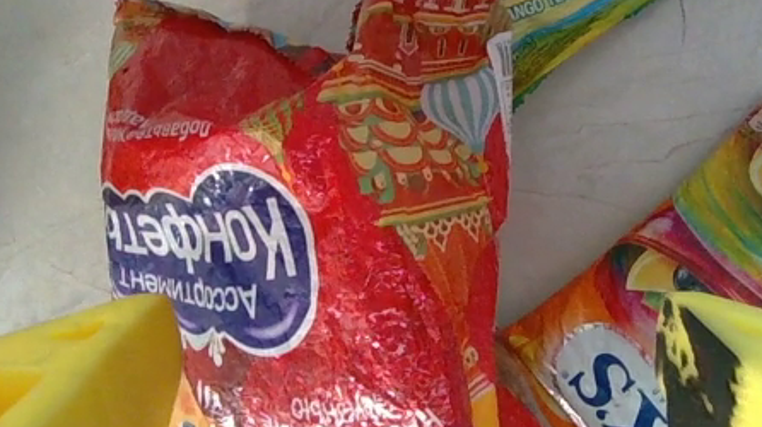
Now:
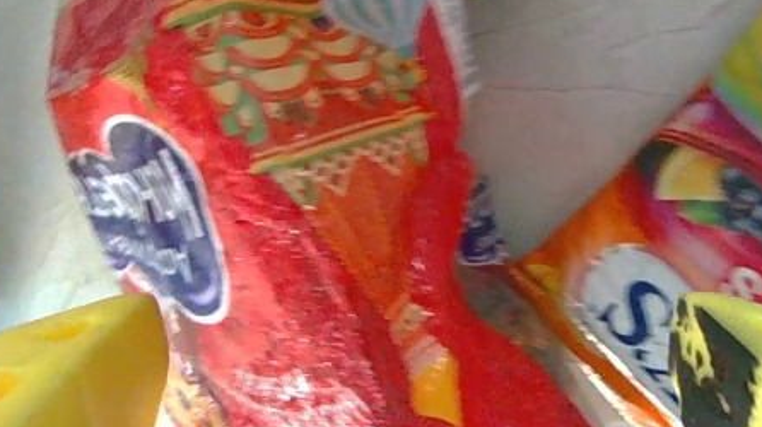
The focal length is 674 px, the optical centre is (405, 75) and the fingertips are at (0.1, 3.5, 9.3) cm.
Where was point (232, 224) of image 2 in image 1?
[342, 266]
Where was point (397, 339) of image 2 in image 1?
[464, 371]
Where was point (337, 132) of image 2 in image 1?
[441, 202]
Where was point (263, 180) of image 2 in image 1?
[386, 232]
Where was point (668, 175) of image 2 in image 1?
[635, 270]
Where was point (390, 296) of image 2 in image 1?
[462, 337]
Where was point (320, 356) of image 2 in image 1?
[402, 381]
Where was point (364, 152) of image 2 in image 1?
[458, 221]
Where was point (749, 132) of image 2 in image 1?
[699, 243]
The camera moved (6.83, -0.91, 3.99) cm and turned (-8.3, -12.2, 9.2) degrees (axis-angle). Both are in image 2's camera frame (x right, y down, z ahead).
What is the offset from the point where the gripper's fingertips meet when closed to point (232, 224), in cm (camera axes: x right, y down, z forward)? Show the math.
Match in image 1: (342, 266)
Lens distortion: small
Corrected for the turn = (342, 266) rotated by (8.3, 12.2, -9.2) degrees = (508, 161)
Shift in x = 508 - 232 = 276 px
Pixels from centre = 508 - 405 = 103 px
Depth = (focal length · move right - pixels from centre · move ahead) / shift = (674 · 6.83 - 103 · 3.99) / 276 = (4603.42 - 410.97) / 276 = 4192.45 / 276 = 15.2 cm
Right of the camera = (x - centre x) · depth / focal length = (232 - 405) · 15.2 / 674 = -3.9 cm
Down from the camera = (y - centre y) · depth / focal length = (224 - 75) · 15.2 / 674 = 3.4 cm
Offset = (right, down, depth) - fingertips = (-3.9, 3.4, 15.2) - (0.1, 3.5, 9.3) = (-4.0, -0.1, 5.9) cm
Is that point where the fingertips would close? no
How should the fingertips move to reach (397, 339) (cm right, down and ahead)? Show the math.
Match in image 1: (464, 371)
Lens distortion: small
Corrected for the turn = (464, 371) rotated by (8.3, 12.2, -9.2) degrees = (646, 248)
Shift in x = 646 - 397 = 249 px
Pixels from centre = 646 - 405 = 241 px
Depth = (focal length · move right - pixels from centre · move ahead) / shift = (674 · 6.83 - 241 · 3.99) / 249 = (4603.42 - 961.59) / 249 = 3641.83 / 249 = 14.6 cm
Right of the camera = (x - centre x) · depth / focal length = (397 - 405) · 14.6 / 674 = -0.2 cm
Down from the camera = (y - centre y) · depth / focal length = (339 - 75) · 14.6 / 674 = 5.7 cm
Offset = (right, down, depth) - fingertips = (-0.2, 5.7, 14.6) - (0.1, 3.5, 9.3) = (-0.3, 2.2, 5.3) cm
Is that point where the fingertips would close? no
